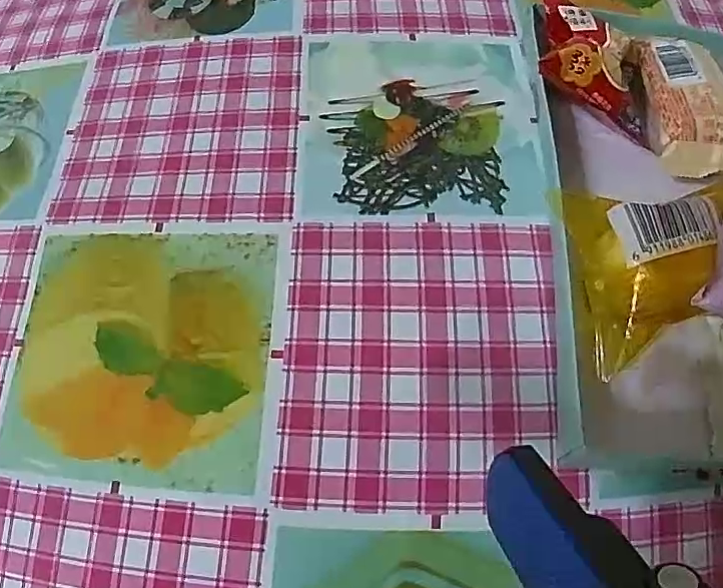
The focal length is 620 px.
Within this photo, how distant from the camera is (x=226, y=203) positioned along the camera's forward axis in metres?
0.277

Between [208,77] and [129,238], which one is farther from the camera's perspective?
[208,77]

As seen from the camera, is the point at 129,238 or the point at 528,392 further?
the point at 129,238

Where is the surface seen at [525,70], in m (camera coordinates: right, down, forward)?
(0.094, -0.119, 0.314)

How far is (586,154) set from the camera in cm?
28.5

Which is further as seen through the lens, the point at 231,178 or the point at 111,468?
the point at 231,178

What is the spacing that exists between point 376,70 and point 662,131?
152 millimetres

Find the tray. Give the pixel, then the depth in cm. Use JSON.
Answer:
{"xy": [574, 392], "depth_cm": 21.0}

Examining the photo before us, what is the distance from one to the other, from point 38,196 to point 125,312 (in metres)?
0.089

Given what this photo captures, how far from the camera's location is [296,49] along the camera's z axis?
1.049ft

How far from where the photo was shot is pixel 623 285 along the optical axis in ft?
0.709

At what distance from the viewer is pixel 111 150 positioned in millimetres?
294

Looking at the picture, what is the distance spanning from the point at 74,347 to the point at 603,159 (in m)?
0.263

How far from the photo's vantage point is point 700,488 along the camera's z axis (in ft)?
0.718

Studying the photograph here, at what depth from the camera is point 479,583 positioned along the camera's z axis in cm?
20.5

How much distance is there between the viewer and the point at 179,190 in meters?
0.280

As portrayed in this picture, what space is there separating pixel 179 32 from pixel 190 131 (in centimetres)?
7.9

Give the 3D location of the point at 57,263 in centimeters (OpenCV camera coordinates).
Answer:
(-14.1, -1.4, 26.2)
